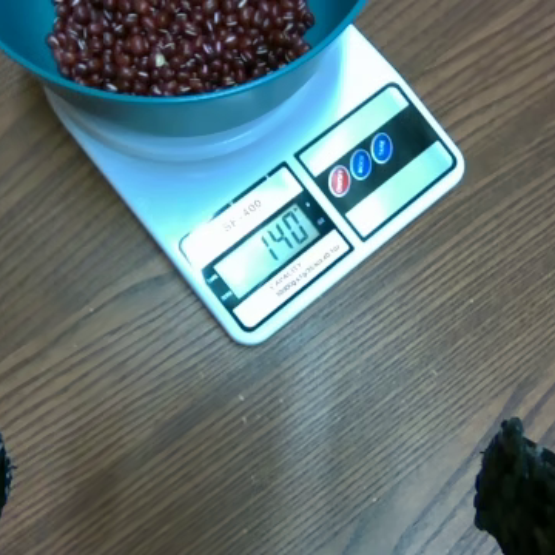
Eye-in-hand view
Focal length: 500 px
What's the distance between the gripper's fingertips and the display in centimetres? Digits only.
Answer:
15.7
how much left or right till im lined up with the white scale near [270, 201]
Measure in centimetres. Digits only. Count left as positive.
Answer:
-0.9
Is the white scale beyond where the jaws end up after a 13 cm advance along their pointing direction?
Answer:
Yes
